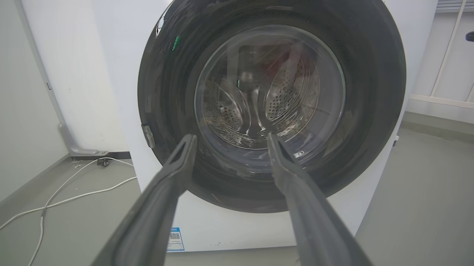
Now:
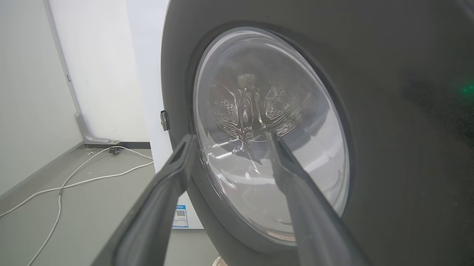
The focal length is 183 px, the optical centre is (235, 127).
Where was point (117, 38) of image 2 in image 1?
[98, 40]
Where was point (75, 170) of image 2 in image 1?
[60, 186]
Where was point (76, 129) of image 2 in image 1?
[61, 141]
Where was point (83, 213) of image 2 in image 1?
[67, 236]
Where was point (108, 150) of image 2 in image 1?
[96, 163]
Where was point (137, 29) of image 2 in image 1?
[104, 22]
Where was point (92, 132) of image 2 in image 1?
[78, 143]
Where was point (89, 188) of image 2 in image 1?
[74, 206]
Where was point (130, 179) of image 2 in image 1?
[120, 194]
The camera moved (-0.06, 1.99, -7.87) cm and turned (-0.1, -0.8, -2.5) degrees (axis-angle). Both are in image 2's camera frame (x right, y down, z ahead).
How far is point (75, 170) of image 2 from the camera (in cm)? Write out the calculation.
In image 1: (60, 186)
Lens distortion: too large to triangulate
Depth ≈ 96.1 cm
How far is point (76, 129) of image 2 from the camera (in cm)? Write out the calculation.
In image 1: (61, 141)
Lens distortion: too large to triangulate
Depth ≈ 106.7 cm
